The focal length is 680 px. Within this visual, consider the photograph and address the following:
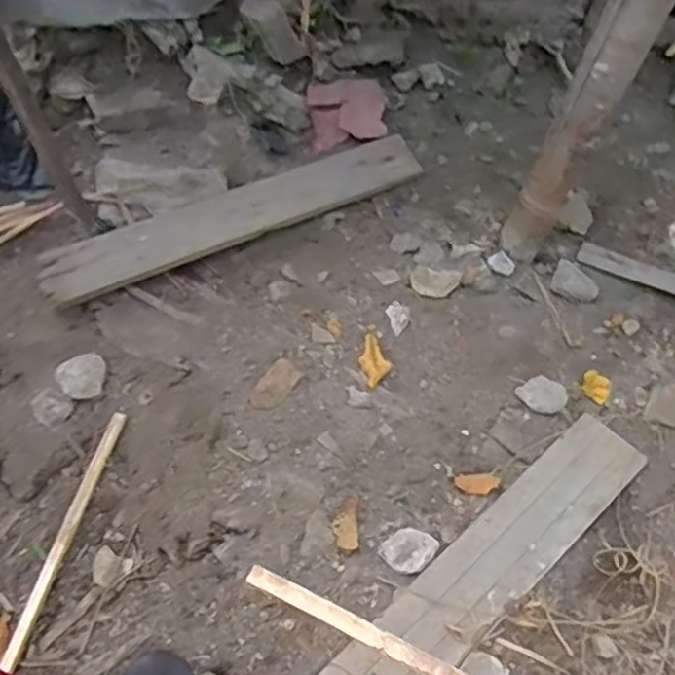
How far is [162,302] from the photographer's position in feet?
3.42

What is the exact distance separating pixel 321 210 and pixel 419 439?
0.41 m

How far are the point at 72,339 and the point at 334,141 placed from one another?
20.89 inches

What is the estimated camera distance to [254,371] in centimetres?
96.9

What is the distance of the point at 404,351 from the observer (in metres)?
1.00

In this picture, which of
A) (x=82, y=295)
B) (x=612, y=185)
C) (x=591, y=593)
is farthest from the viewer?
(x=612, y=185)

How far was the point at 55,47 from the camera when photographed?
1186 millimetres

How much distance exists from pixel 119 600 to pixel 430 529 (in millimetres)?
396

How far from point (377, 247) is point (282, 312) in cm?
18.5

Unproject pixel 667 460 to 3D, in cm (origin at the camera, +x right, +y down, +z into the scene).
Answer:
(45.5, 16.8, 88.4)

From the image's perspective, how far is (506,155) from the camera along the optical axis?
1169mm

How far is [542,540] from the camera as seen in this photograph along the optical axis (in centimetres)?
82.6

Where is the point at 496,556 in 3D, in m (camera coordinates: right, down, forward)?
(0.202, 0.278, 0.819)

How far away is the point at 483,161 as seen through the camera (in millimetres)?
1158

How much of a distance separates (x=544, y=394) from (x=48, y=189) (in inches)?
32.90

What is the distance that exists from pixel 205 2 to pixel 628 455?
0.99 m

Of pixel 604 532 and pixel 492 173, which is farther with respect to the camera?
pixel 492 173

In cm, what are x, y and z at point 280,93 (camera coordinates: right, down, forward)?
(-9.0, -39.9, 121.2)

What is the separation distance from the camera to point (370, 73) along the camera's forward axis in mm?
1233

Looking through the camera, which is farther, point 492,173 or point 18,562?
point 492,173

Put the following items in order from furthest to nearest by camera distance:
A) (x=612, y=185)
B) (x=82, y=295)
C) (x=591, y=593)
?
(x=612, y=185) > (x=82, y=295) > (x=591, y=593)

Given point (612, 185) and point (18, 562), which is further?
point (612, 185)

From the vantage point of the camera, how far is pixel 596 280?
3.395 feet
